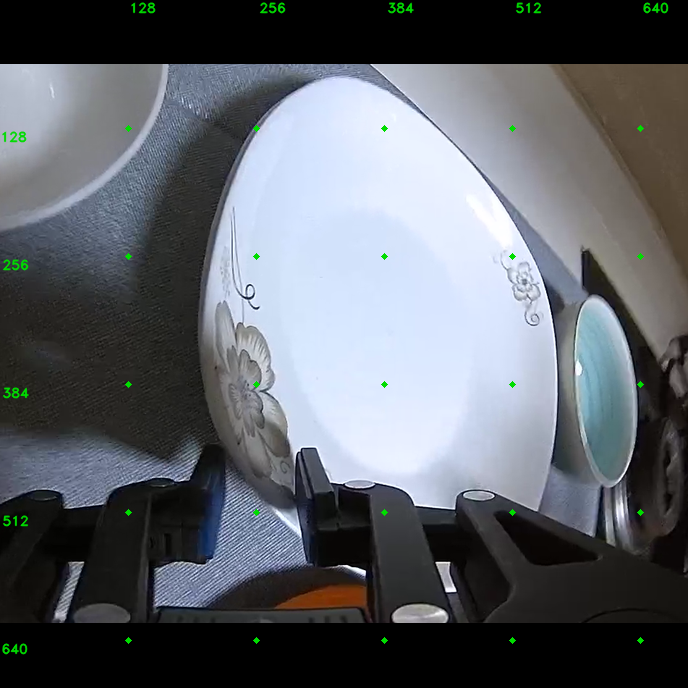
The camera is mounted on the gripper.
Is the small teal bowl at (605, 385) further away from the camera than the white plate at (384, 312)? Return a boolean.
true

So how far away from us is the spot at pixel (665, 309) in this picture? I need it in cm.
It's roughly 66.0 cm from the lens.

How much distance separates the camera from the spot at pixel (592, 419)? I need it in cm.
37.7 cm.

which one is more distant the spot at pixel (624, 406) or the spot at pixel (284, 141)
The spot at pixel (624, 406), I'd say.

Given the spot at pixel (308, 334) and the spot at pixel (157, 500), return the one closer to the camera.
Going with the spot at pixel (157, 500).

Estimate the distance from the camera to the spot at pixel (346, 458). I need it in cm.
Its depth is about 22.0 cm.

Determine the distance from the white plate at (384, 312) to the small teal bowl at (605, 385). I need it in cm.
22.3 cm or so.

